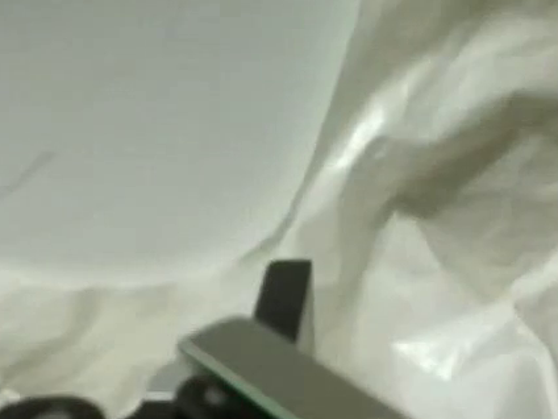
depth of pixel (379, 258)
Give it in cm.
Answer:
19.2 cm, roughly.
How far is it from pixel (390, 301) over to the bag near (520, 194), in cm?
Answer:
I'd say 3.3 cm.
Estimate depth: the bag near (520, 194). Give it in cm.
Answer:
About 18.8 cm.
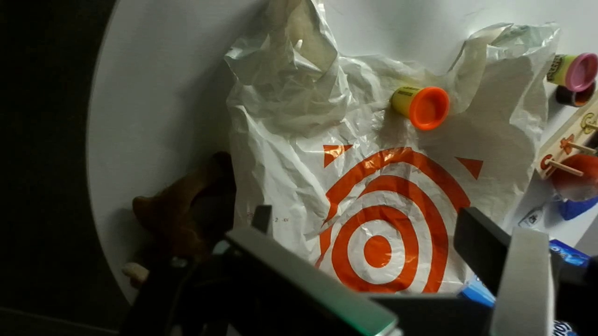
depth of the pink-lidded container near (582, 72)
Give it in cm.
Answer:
47.6 cm, roughly.
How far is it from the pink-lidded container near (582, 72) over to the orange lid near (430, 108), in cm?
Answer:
I'd say 25.3 cm.
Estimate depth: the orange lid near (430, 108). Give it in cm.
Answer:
About 41.0 cm.
